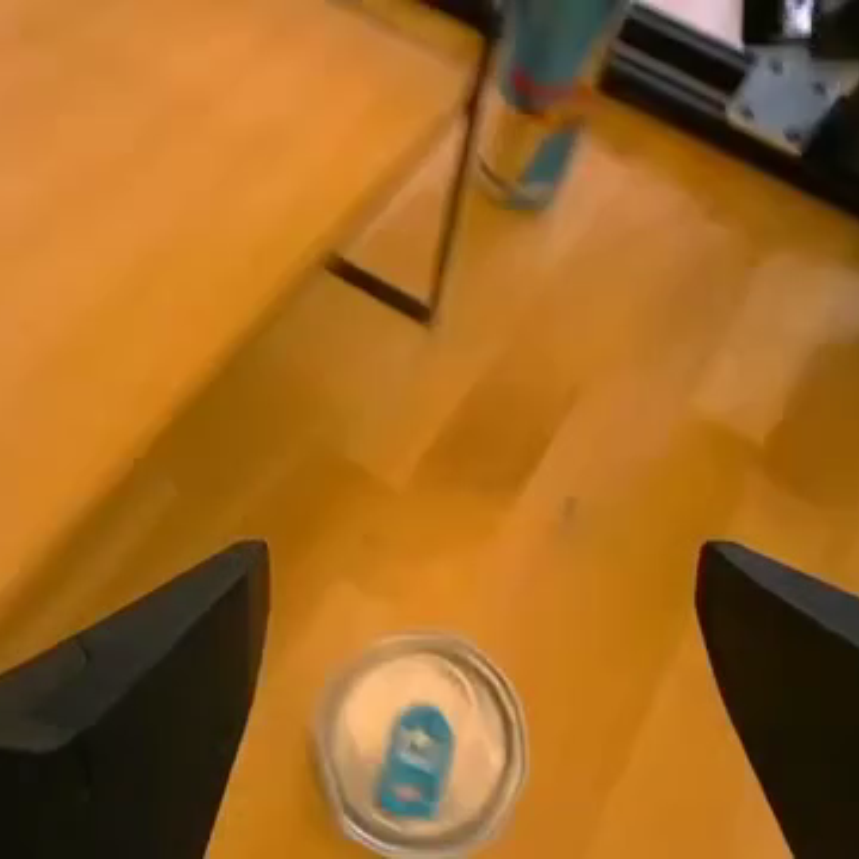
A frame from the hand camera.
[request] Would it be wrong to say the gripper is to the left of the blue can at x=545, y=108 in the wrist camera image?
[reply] no
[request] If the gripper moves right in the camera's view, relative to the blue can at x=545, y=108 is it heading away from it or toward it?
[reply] toward it
